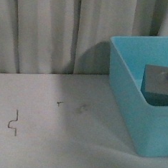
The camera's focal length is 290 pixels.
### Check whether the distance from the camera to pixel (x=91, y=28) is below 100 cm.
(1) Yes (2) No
1

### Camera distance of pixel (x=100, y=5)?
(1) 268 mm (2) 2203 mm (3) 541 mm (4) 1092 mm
3

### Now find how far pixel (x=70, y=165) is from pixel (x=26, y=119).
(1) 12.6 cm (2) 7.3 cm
1

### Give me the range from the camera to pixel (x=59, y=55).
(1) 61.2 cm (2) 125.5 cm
1

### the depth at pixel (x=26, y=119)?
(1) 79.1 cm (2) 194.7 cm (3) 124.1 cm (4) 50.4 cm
4

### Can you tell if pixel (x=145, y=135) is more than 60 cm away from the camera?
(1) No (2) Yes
1

